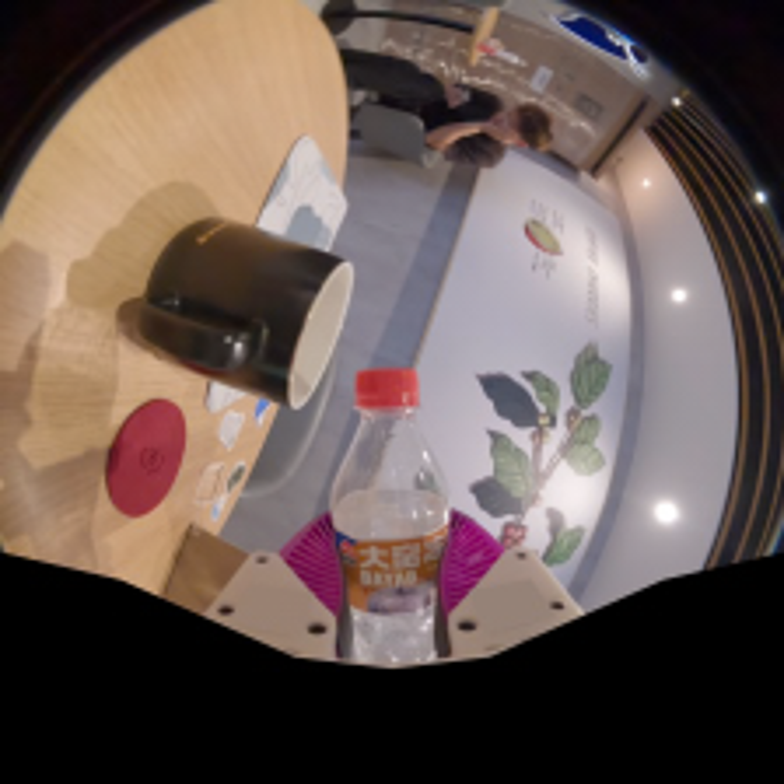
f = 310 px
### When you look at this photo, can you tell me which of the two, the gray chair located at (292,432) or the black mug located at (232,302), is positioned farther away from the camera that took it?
The gray chair.

